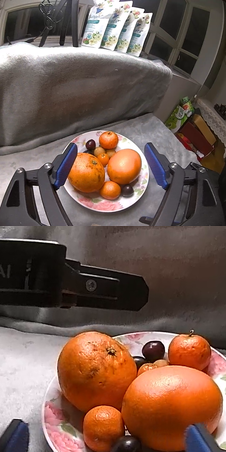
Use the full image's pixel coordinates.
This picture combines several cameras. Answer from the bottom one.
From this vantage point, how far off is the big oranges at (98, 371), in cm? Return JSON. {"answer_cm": 19.2}
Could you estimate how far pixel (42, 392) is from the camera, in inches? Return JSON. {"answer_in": 10.4}
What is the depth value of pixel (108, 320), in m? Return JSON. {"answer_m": 0.338}
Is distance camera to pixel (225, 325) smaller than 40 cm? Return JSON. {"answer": true}
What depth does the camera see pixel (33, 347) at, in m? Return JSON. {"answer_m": 0.343}
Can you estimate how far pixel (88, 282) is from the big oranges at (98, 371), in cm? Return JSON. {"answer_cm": 10.2}
